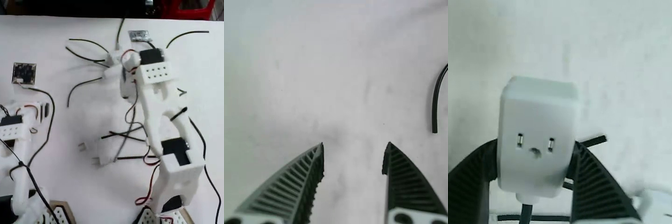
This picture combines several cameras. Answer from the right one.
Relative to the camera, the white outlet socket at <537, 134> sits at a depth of 11.2cm.
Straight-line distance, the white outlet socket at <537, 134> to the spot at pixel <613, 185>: 3.6cm.
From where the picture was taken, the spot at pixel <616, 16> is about 18.1cm away.
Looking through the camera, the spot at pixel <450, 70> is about 19.1cm away.
